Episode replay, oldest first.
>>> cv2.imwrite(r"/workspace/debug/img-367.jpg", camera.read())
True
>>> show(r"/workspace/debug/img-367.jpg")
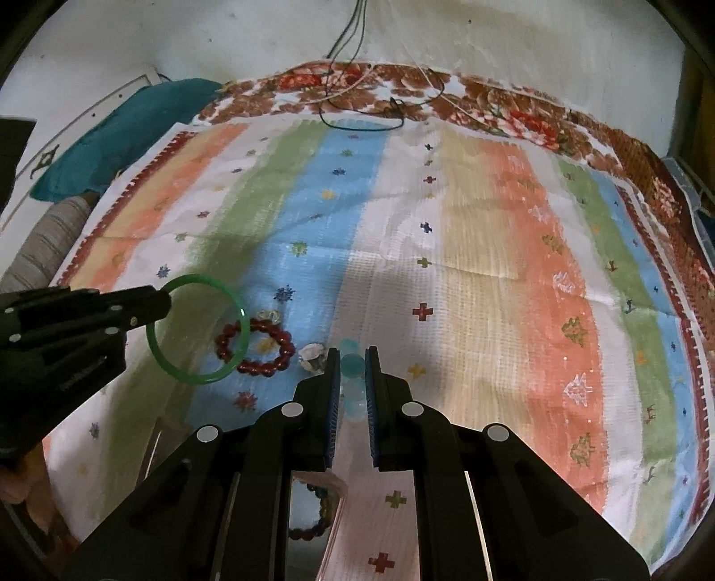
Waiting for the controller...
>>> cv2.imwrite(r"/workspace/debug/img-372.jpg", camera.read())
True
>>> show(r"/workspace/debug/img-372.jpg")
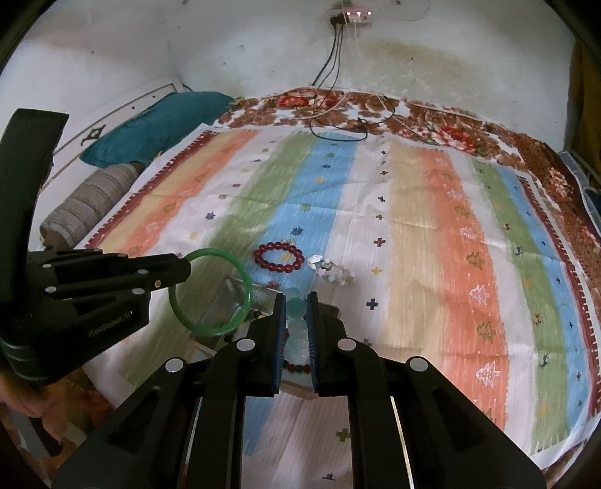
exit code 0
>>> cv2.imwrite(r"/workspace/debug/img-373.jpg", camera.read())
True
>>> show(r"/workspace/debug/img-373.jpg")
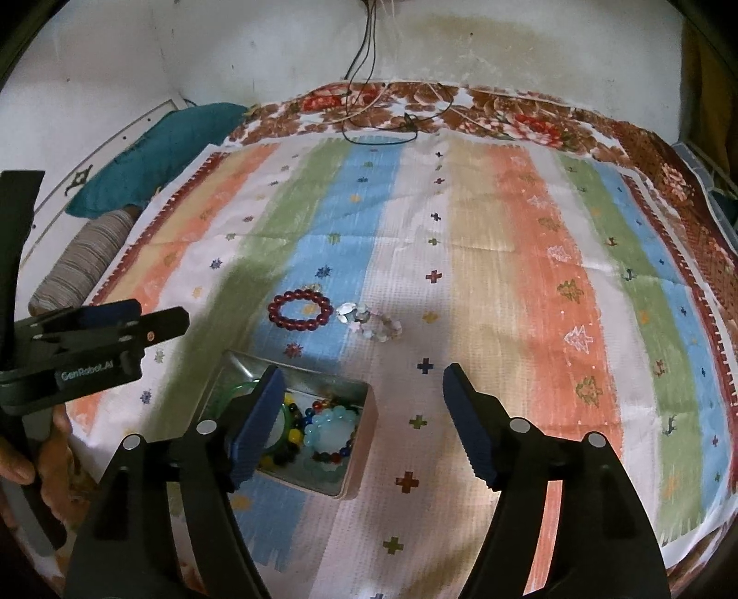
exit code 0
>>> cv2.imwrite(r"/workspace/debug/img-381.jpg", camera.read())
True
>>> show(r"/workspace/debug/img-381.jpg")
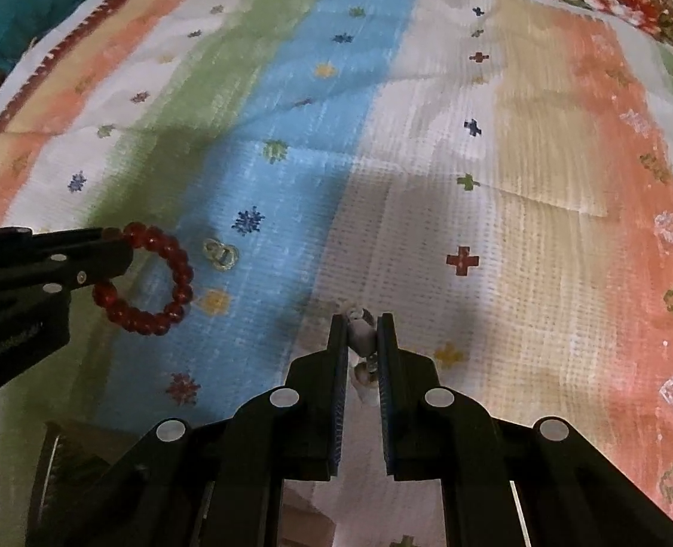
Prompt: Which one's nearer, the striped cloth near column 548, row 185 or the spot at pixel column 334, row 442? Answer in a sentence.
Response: I'd say the spot at pixel column 334, row 442.

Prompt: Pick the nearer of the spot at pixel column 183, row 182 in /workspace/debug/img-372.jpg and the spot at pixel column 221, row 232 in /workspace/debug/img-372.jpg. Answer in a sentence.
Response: The spot at pixel column 221, row 232 in /workspace/debug/img-372.jpg is the nearer one.

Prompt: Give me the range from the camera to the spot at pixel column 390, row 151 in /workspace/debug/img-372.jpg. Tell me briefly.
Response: 57.0 cm or so.

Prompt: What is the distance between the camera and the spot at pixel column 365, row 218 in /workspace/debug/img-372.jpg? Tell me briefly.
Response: Maybe 40.0 cm.

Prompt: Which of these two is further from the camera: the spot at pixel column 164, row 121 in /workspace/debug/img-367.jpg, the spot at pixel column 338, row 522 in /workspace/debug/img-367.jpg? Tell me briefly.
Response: the spot at pixel column 164, row 121 in /workspace/debug/img-367.jpg

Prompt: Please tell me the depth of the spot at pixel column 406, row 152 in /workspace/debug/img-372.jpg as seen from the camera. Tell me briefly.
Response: Depth: 57.1 cm.

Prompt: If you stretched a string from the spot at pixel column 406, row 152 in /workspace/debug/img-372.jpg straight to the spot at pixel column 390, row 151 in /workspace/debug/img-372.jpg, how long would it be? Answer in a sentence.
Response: I get 5.1 cm.

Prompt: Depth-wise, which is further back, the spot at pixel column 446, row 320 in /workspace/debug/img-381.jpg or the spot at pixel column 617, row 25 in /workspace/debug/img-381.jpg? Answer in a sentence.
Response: The farther one is the spot at pixel column 617, row 25 in /workspace/debug/img-381.jpg.

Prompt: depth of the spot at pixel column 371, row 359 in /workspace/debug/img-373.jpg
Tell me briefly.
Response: Somewhere near 28.1 cm.

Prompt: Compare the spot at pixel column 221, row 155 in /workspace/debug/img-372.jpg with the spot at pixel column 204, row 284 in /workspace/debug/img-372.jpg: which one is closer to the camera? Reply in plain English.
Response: The spot at pixel column 204, row 284 in /workspace/debug/img-372.jpg, by the look of it.

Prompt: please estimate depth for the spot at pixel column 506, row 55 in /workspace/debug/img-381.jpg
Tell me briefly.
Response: 29.5 cm.

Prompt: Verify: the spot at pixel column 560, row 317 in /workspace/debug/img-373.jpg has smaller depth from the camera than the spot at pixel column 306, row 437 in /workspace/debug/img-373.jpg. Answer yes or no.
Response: No.

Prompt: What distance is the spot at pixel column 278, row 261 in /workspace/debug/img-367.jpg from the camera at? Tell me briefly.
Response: 30.0 cm, roughly.

